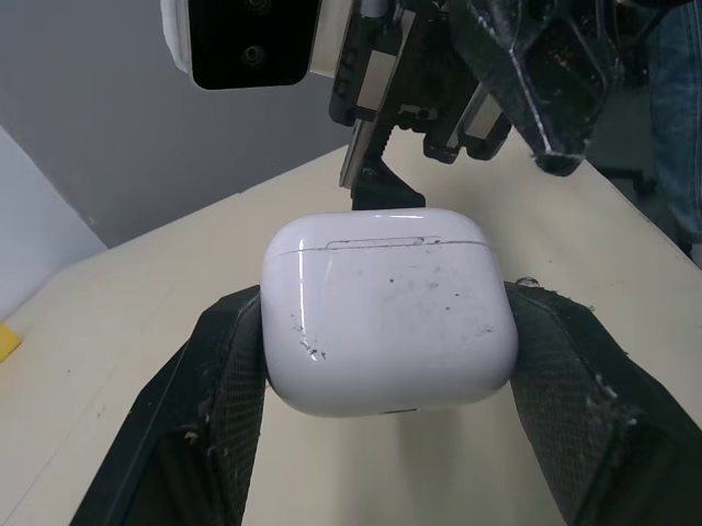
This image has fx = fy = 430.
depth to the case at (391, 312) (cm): 8
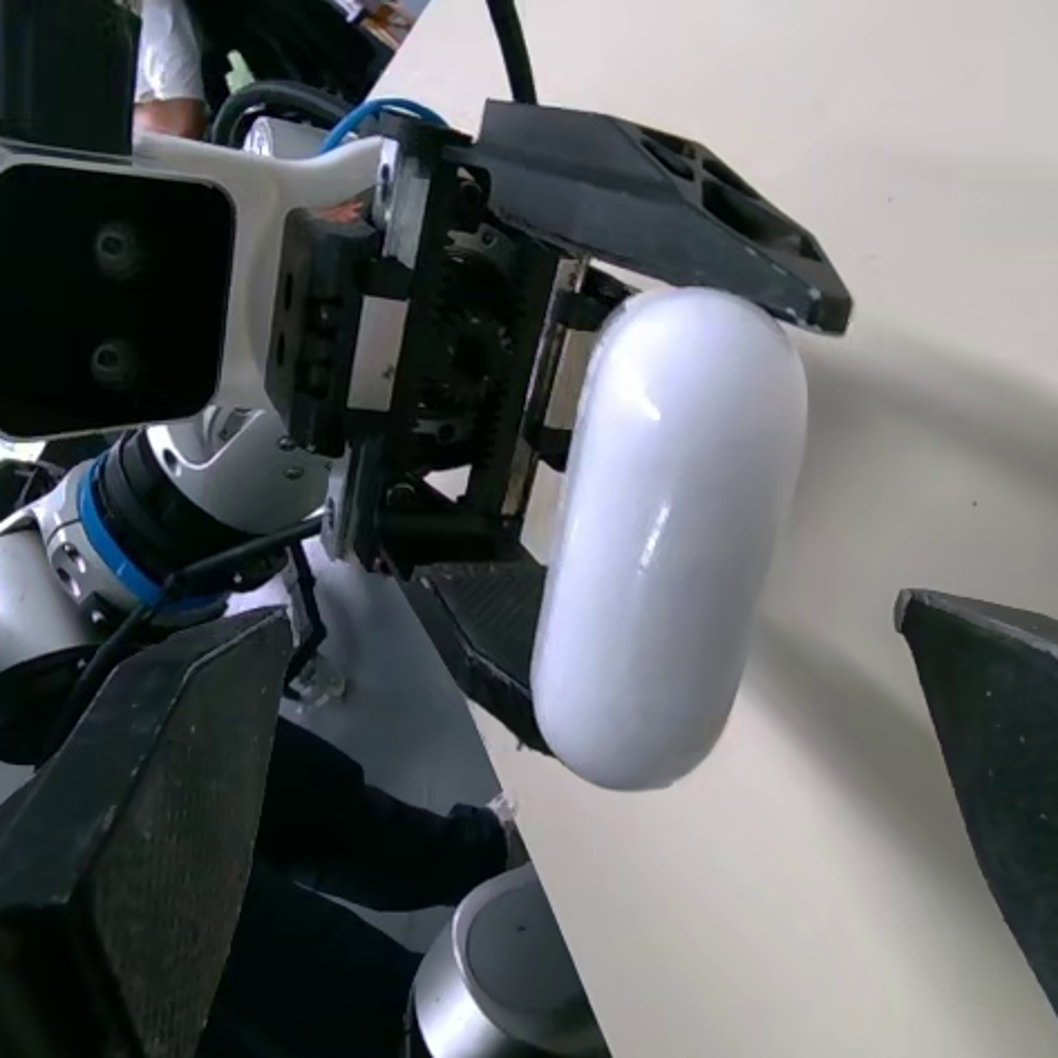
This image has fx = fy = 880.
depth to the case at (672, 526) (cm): 8
